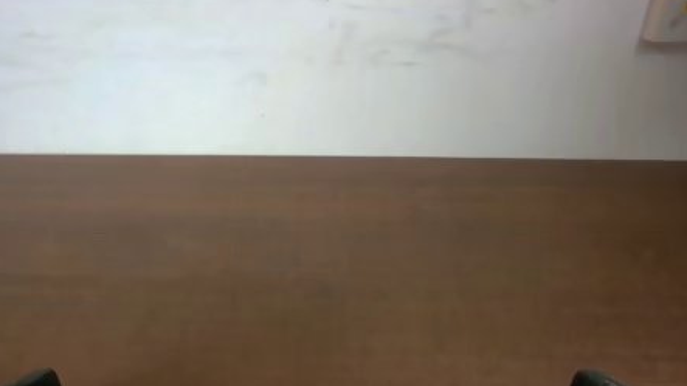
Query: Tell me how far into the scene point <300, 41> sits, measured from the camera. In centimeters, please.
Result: 56.8 cm
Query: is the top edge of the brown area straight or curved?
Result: It's a straight edge.
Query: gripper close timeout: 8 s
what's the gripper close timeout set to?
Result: 8 s
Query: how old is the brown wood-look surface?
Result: Can't tell its age from the photo.
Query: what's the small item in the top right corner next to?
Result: the white surface
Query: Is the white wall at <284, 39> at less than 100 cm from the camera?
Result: Yes
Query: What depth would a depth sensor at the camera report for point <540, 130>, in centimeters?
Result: 62.0 cm
